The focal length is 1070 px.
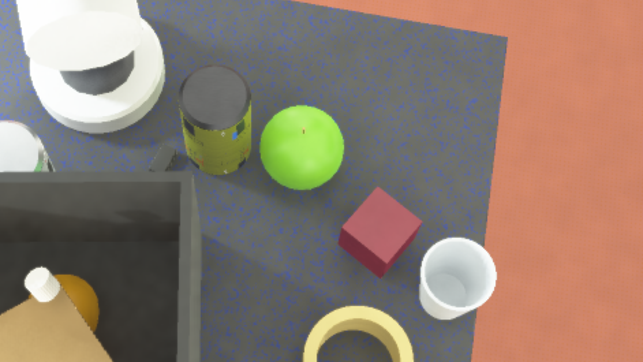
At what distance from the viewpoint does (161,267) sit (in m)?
1.031

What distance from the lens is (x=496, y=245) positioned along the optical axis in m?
2.065

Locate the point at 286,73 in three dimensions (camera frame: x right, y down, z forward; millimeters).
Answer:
(-37, -113, 1115)

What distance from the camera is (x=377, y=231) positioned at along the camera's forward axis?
1003 millimetres

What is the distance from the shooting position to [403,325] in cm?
102.8

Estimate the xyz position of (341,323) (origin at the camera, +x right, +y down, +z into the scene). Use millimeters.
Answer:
(19, 131, 985)

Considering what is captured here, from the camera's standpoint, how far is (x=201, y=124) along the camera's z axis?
3.145ft

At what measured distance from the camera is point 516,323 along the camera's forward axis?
201.4 centimetres

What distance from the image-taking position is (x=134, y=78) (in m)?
1.064

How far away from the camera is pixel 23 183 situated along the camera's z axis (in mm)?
881

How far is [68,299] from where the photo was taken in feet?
2.993

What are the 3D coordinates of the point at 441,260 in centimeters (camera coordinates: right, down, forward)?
(11.3, 7.5, 101.2)
